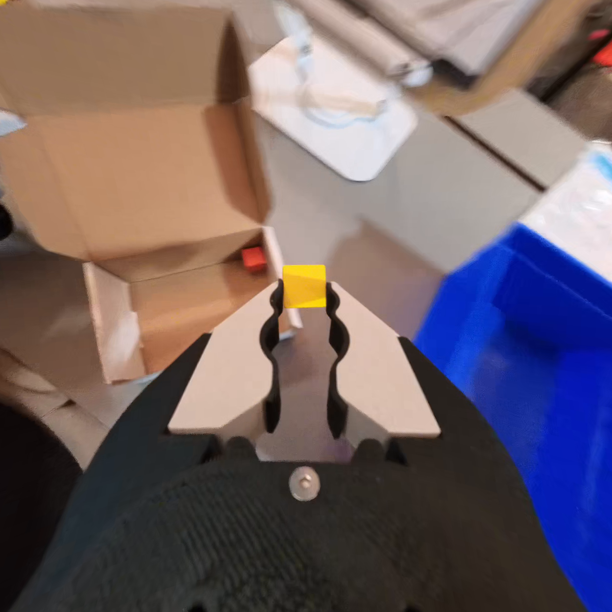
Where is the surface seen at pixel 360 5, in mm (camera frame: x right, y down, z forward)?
(42, -232, 198)

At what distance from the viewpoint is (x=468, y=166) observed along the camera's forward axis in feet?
1.264

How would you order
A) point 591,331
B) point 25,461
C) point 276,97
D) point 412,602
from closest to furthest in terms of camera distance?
point 412,602 < point 25,461 < point 591,331 < point 276,97

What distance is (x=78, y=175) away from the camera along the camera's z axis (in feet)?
0.627

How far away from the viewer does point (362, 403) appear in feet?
0.228

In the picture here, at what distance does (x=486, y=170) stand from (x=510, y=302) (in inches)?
8.56

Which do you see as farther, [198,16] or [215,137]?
[215,137]

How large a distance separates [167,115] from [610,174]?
2.192 feet

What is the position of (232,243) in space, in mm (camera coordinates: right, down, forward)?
(-72, -61, 252)

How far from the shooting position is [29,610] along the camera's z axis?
39 millimetres

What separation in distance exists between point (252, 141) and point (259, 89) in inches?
8.74

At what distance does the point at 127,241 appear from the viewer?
212 mm

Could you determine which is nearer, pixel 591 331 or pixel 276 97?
pixel 591 331

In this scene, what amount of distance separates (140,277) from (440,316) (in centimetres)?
31.2

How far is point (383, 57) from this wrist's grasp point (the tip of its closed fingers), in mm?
197

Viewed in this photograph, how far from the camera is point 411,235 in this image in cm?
33.9

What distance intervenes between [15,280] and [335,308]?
0.320m

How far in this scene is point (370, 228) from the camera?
33.1cm

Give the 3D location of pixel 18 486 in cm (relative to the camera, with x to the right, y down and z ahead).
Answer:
(-25.7, 16.2, 23.0)

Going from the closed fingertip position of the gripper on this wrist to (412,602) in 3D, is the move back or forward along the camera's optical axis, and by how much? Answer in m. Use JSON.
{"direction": "back", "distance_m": 0.115}

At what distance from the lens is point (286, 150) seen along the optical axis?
0.336 m

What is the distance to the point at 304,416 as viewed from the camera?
0.264m

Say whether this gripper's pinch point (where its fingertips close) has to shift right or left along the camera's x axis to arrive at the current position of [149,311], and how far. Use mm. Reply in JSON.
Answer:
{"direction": "left", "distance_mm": 159}

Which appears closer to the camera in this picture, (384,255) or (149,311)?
(149,311)

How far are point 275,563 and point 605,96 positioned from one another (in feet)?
9.892

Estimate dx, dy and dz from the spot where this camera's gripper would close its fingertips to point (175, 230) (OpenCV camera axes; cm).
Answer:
(-11.3, -5.1, 6.9)

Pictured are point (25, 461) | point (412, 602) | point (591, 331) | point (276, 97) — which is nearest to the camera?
point (412, 602)
